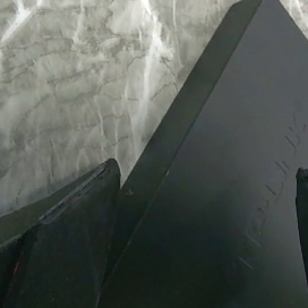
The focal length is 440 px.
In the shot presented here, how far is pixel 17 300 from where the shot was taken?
85mm

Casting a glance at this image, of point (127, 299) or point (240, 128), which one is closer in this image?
point (127, 299)

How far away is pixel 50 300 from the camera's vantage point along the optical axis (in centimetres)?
10.1

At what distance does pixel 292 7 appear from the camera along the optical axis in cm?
24.9

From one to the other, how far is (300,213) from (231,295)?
4.6 cm

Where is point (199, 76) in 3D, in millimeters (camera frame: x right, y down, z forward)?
(20, -33, 187)

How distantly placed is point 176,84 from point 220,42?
0.03 meters

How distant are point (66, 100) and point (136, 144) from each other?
0.106 feet

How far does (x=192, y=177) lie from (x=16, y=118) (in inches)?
2.46

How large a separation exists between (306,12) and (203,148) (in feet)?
0.48

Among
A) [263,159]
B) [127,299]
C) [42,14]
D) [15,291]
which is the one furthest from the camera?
[263,159]

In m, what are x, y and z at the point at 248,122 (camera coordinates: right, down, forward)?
(0.039, -0.013, 0.179)

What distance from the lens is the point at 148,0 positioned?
188 millimetres

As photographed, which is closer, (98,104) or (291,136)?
(98,104)

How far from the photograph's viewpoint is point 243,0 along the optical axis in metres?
0.21

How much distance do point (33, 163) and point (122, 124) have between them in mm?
38

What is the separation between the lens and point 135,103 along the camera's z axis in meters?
0.18

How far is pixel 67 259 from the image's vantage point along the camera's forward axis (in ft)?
0.36

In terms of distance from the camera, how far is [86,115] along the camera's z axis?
168 mm

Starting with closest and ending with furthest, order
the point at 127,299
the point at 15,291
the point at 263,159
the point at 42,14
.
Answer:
1. the point at 15,291
2. the point at 127,299
3. the point at 42,14
4. the point at 263,159

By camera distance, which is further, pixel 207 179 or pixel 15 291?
pixel 207 179

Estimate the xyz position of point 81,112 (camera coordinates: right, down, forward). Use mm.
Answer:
(-26, -15, 166)

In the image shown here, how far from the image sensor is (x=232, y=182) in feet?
0.56
